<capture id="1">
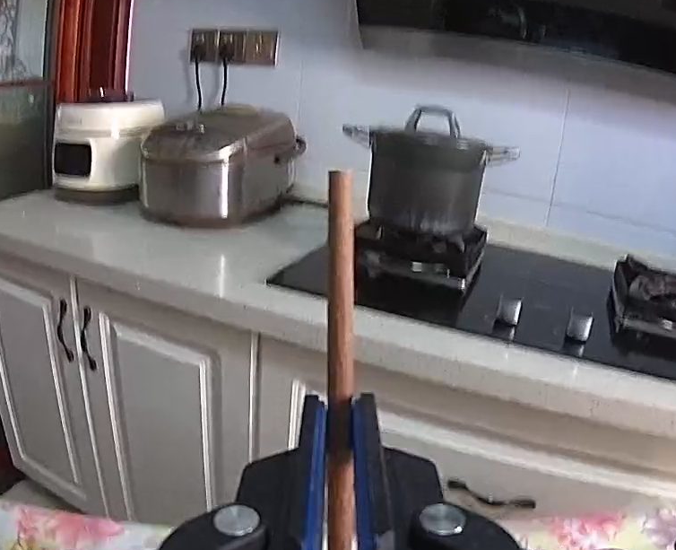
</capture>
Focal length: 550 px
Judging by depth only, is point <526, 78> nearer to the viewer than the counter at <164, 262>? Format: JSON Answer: {"result": false}
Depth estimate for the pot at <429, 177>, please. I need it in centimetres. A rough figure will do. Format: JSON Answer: {"result_cm": 84}
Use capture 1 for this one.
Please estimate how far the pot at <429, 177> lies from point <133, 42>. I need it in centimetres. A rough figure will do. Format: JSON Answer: {"result_cm": 104}
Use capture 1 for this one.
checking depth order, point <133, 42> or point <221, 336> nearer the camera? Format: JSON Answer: {"result": "point <221, 336>"}
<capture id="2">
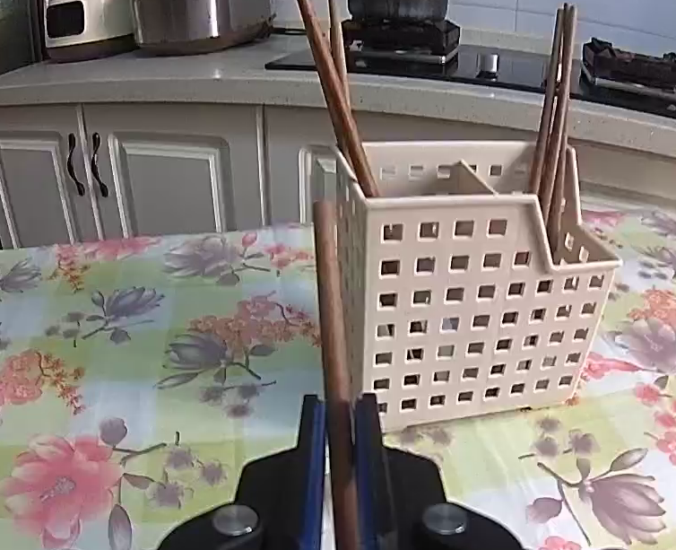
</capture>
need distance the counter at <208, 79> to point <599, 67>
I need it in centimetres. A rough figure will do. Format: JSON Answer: {"result_cm": 65}
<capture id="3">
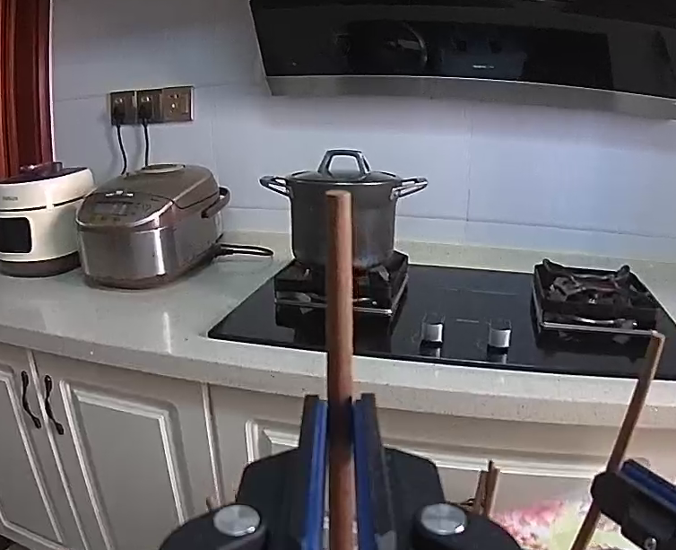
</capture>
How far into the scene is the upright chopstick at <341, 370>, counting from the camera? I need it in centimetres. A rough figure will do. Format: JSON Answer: {"result_cm": 12}
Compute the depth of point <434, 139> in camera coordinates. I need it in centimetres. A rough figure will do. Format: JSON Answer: {"result_cm": 120}
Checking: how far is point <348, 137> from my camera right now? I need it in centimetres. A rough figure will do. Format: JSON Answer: {"result_cm": 124}
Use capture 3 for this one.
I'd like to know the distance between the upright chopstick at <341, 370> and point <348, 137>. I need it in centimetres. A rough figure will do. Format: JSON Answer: {"result_cm": 117}
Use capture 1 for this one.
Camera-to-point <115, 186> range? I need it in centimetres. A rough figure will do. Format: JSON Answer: {"result_cm": 111}
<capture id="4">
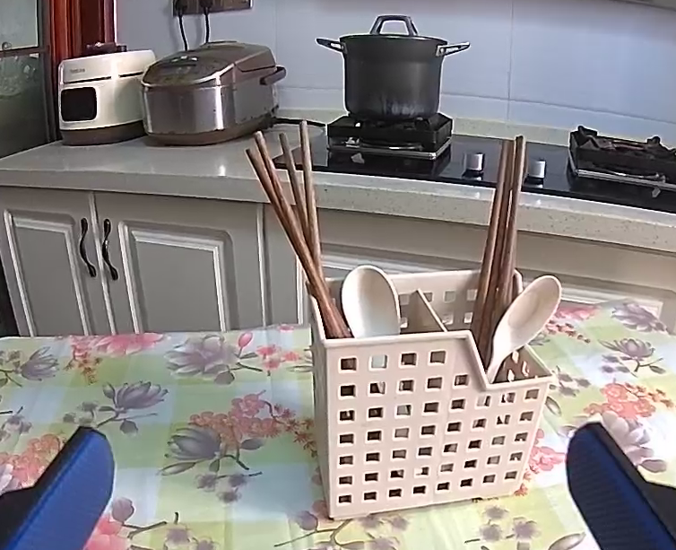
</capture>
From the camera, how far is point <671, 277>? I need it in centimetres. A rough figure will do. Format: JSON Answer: {"result_cm": 72}
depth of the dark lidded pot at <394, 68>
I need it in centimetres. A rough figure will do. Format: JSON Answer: {"result_cm": 96}
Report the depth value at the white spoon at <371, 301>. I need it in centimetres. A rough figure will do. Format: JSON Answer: {"result_cm": 37}
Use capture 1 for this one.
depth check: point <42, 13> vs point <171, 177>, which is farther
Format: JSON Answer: {"result": "point <42, 13>"}
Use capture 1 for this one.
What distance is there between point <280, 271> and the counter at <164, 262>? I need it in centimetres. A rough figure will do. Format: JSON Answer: {"result_cm": 19}
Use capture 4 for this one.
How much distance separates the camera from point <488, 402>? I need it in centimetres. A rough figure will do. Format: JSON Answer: {"result_cm": 33}
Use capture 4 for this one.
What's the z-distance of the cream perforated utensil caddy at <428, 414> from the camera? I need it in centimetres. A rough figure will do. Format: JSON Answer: {"result_cm": 32}
